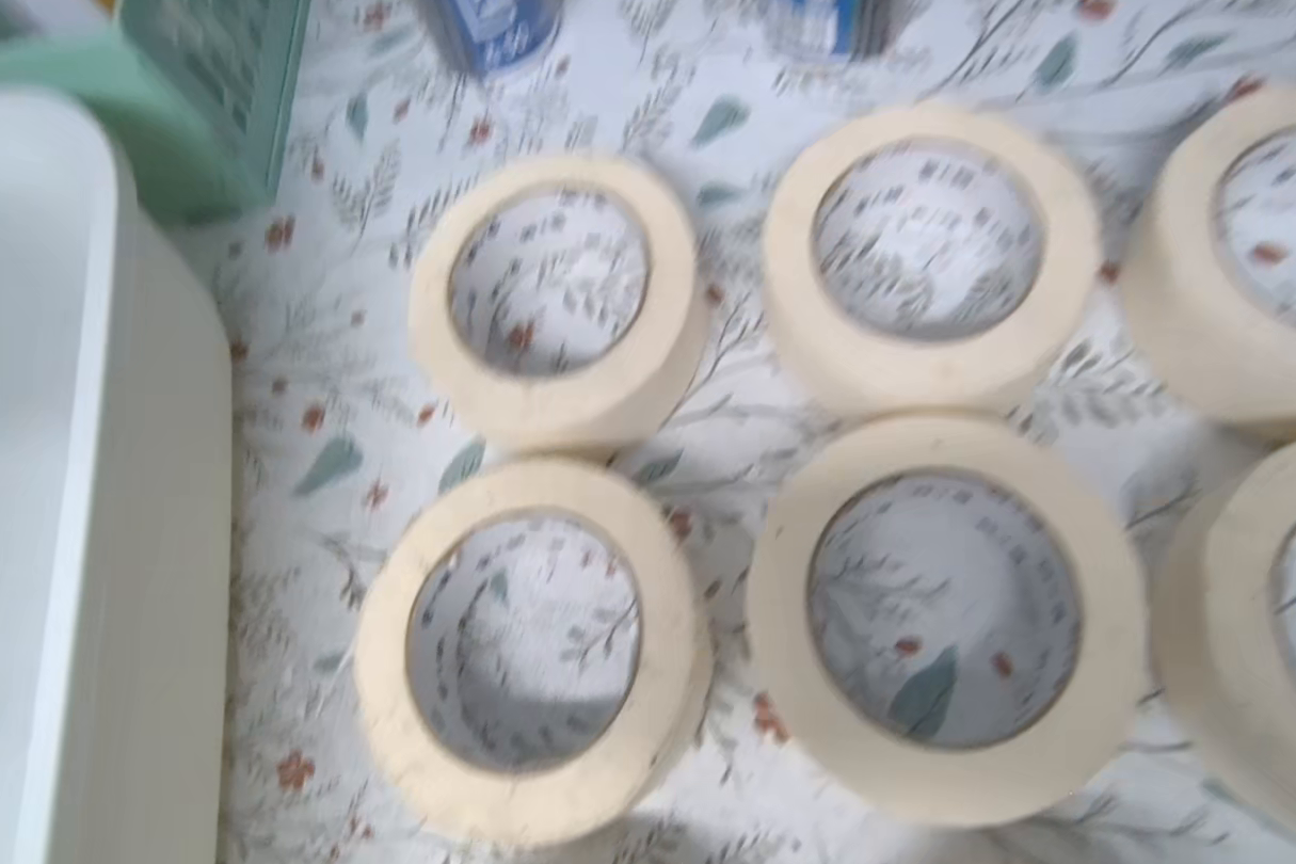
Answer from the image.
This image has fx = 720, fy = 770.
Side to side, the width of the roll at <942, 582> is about twelve centimetres.
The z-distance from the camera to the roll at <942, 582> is twenty-six centimetres.
